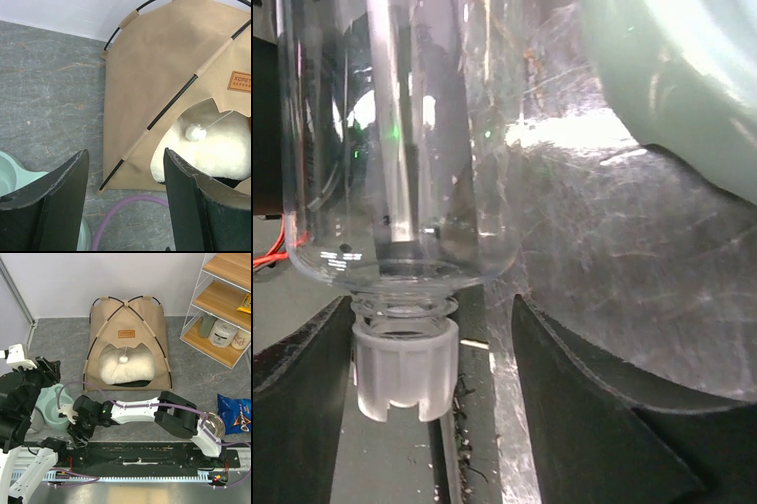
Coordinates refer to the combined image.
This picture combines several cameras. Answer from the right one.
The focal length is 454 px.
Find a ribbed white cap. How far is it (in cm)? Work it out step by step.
Location: (406, 367)
Edge pixels: (356, 370), (457, 370)
Span in the image = 457 - 356 = 101 px
Actual span: about 2.9 cm
Distance from the camera = focal length * actual span / span in the image = 454 * 2.9 / 101 = 13.0 cm
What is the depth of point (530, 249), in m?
0.154
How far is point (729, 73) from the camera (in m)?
0.080
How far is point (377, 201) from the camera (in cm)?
11.2
